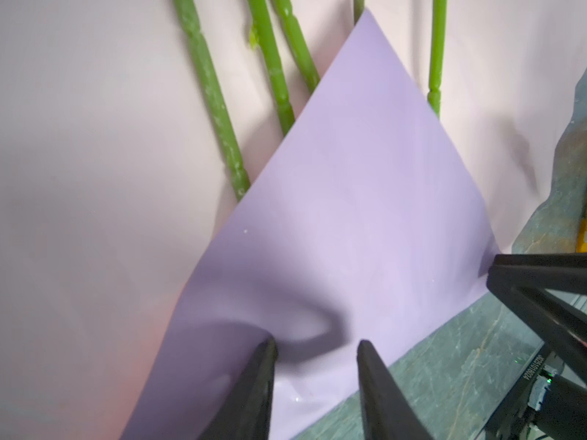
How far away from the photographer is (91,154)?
0.209ft

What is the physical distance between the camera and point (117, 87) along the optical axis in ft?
0.207

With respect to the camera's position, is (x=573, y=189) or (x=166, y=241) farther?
(x=573, y=189)

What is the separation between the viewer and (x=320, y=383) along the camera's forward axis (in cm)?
11.0

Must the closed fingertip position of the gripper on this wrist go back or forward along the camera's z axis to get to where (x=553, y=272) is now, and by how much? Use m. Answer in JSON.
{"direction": "forward", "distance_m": 0.027}

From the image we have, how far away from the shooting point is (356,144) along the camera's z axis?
88 mm

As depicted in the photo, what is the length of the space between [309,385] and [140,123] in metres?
0.110

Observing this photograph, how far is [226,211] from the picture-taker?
0.082 m

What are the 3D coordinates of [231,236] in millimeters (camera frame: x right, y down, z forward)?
(-20, 5, 82)

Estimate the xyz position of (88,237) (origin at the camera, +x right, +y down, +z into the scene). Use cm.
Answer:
(-5.2, 0.4, 6.7)

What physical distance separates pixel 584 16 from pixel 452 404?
12.44 inches

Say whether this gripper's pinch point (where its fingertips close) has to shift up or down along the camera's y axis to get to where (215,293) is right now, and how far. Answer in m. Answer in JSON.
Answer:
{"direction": "up", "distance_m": 0.027}

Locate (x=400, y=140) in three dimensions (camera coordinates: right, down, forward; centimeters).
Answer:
(4.3, -3.0, 9.6)

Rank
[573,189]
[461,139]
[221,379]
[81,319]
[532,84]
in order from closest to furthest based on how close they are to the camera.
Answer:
[81,319]
[221,379]
[461,139]
[532,84]
[573,189]

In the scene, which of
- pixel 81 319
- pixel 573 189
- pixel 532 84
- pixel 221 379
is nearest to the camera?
pixel 81 319

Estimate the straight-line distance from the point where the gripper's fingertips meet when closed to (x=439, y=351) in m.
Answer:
0.123

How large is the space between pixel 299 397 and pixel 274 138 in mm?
99

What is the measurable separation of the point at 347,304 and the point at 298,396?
0.137 ft

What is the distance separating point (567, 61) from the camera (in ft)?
0.602

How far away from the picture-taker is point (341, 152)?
0.086m

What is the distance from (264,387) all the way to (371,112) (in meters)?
0.094

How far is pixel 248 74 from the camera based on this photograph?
76 millimetres

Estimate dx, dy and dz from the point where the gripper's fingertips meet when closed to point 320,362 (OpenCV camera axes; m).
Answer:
(0.007, 0.008, 0.013)

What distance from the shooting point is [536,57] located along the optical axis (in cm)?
15.5

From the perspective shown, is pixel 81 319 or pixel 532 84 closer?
pixel 81 319

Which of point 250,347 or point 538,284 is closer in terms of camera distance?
point 250,347

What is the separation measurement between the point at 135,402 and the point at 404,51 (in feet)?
0.494
